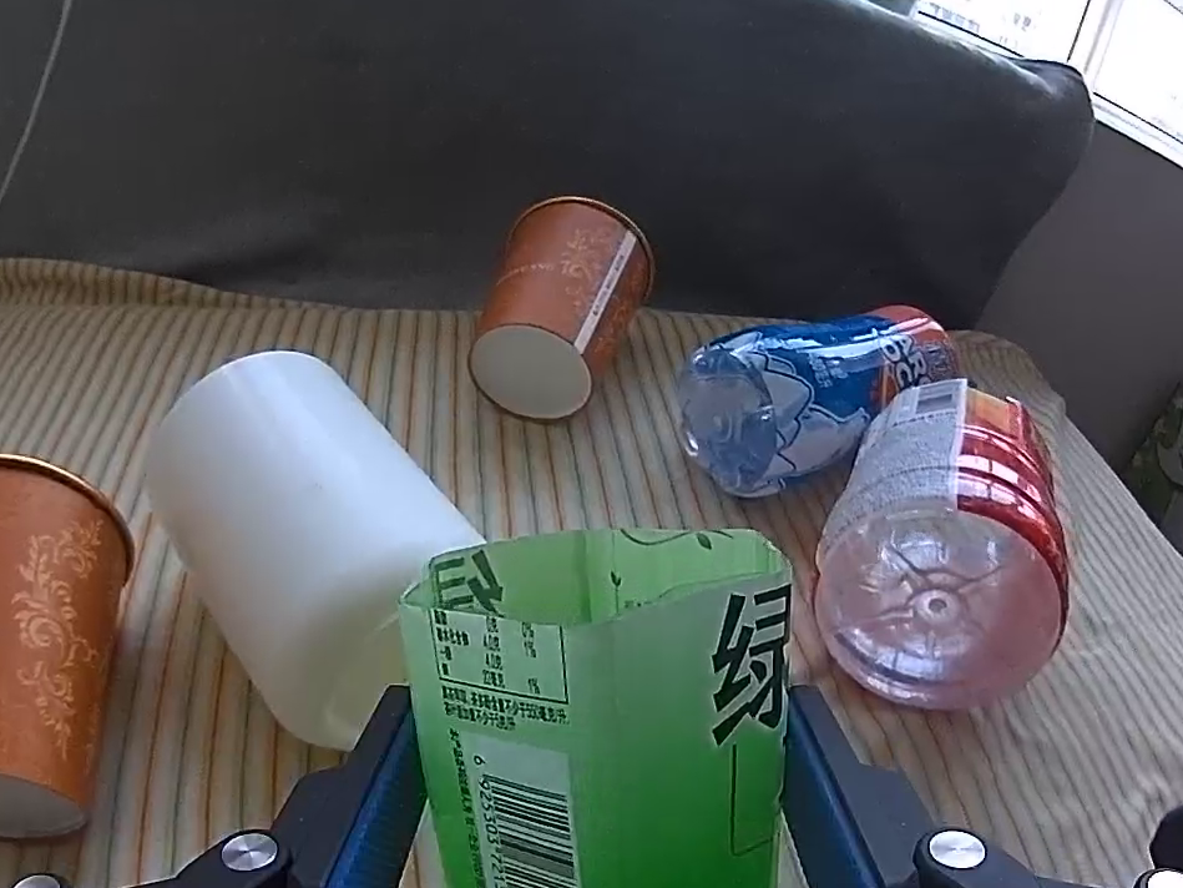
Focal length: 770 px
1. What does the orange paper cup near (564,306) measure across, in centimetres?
5.6 cm
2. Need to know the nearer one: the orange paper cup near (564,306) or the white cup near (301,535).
the white cup
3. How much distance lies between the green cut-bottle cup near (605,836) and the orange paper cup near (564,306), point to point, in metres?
0.229 m
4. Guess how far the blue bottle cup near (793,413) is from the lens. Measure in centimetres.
26.7 cm
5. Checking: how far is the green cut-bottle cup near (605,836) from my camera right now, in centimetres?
9.3 cm
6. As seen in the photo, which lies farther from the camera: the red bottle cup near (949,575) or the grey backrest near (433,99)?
the grey backrest
